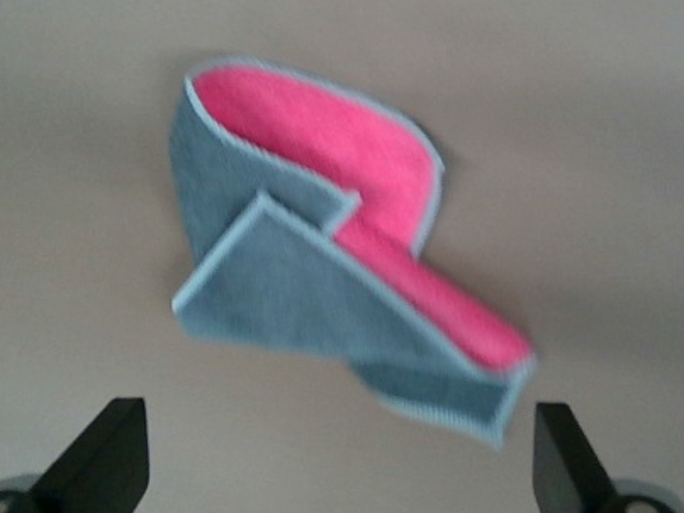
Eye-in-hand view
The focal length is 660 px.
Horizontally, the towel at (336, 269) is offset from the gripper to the left.
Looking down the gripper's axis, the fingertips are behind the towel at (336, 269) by 15 cm.
